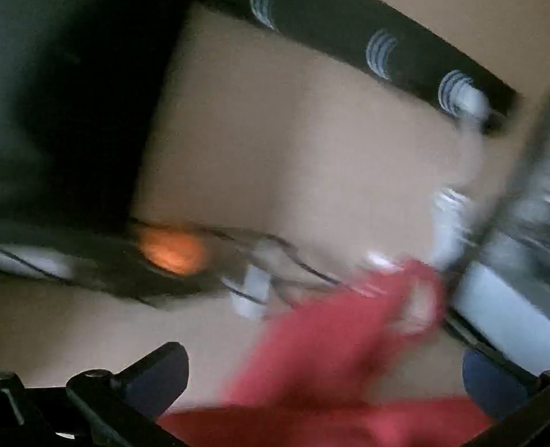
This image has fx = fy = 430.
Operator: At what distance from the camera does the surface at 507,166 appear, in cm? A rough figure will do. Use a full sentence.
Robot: Seen from the camera, the surface at 507,166 lies at a depth of 63 centimeters.
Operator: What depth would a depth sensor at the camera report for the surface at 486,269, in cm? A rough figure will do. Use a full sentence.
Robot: The depth of the surface at 486,269 is 60 centimeters.
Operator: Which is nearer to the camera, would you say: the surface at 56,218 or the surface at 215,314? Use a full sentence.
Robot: Between the surface at 56,218 and the surface at 215,314, the one more in the foreground is the surface at 56,218.
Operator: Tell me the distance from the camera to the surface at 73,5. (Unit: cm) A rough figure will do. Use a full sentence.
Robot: The distance from the camera to the surface at 73,5 is 26 centimeters.
